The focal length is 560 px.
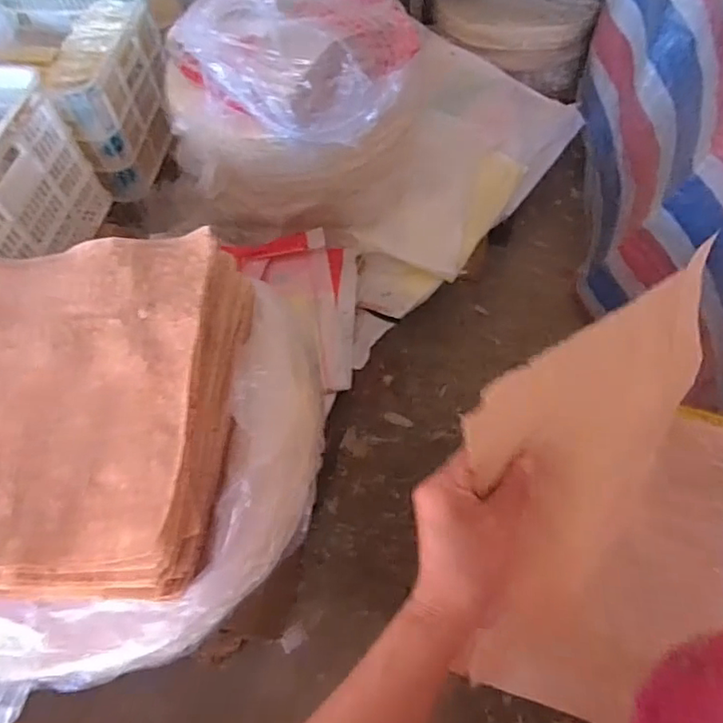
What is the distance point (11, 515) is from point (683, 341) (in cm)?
69.9

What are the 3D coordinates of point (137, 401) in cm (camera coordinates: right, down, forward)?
(-24.5, 4.2, 61.5)

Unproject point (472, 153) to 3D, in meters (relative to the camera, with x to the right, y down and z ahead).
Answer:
(0.303, -0.567, 1.483)

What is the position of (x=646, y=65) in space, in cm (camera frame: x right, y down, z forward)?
(79.9, -82.9, 151.2)

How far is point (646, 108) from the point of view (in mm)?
1495

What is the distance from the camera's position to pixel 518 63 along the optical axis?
1.95m

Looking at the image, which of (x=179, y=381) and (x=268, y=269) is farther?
(x=268, y=269)

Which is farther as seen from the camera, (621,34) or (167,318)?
(621,34)

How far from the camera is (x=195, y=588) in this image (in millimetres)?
596

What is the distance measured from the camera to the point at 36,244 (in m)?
1.12

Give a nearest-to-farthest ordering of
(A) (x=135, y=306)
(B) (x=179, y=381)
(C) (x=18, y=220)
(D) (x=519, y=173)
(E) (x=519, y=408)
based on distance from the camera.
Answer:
(E) (x=519, y=408) → (B) (x=179, y=381) → (A) (x=135, y=306) → (C) (x=18, y=220) → (D) (x=519, y=173)

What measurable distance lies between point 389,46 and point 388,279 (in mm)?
543

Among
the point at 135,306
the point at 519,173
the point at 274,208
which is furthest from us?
the point at 519,173

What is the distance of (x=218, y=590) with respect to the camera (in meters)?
0.62

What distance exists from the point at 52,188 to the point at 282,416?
0.84 meters

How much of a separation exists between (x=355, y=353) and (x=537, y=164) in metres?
0.93

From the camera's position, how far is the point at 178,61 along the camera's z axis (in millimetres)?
1228

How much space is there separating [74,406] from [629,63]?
5.728 feet

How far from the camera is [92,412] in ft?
2.07

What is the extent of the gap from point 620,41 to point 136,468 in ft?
6.03

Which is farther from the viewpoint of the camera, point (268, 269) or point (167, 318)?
point (268, 269)

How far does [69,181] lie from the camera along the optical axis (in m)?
1.19

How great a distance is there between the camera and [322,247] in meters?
1.39
